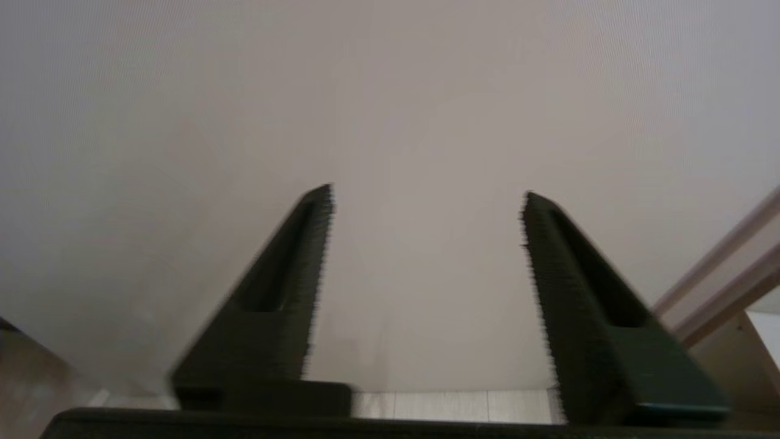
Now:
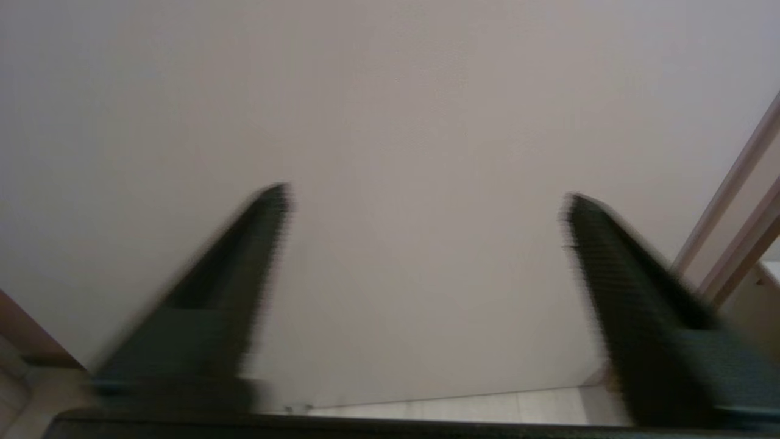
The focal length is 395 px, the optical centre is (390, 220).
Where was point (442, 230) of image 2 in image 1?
[434, 259]
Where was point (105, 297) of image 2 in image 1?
[71, 294]
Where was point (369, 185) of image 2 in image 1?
[361, 216]
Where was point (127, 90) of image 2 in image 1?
[87, 105]
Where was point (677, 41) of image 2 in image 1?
[717, 107]
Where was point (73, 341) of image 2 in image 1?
[38, 328]
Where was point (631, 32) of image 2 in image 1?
[670, 94]
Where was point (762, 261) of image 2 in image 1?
[748, 311]
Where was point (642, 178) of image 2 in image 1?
[648, 229]
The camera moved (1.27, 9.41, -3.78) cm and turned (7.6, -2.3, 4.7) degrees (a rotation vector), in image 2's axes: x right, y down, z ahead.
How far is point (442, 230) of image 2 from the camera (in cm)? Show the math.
Match in image 1: (434, 259)
Lens distortion: small
Without the rotation = (434, 259) rotated by (-7.6, 2.3, -4.7) degrees = (457, 309)
Shift in y = 309 − 230 = 79 px
Pixels from centre = 309 − 220 = 89 px
Depth = (focal length × move down − pixels from centre × move ahead) / shift = (395 × 9.41 − 89 × (-3.78)) / 79 = (3716.95 − (-336.42)) / 79 = 4053.37 / 79 = 51.3 cm
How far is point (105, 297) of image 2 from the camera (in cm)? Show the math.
Match in image 1: (71, 294)
Lens distortion: small
Without the rotation = (71, 294) rotated by (-7.6, 2.3, -4.7) degrees = (94, 373)
Shift in y = 373 − 297 = 76 px
Pixels from centre = 373 − 220 = 153 px
Depth = (focal length × move down − pixels from centre × move ahead) / shift = (395 × 9.41 − 153 × (-3.78)) / 76 = (3716.95 − (-578.34)) / 76 = 4295.29 / 76 = 56.5 cm
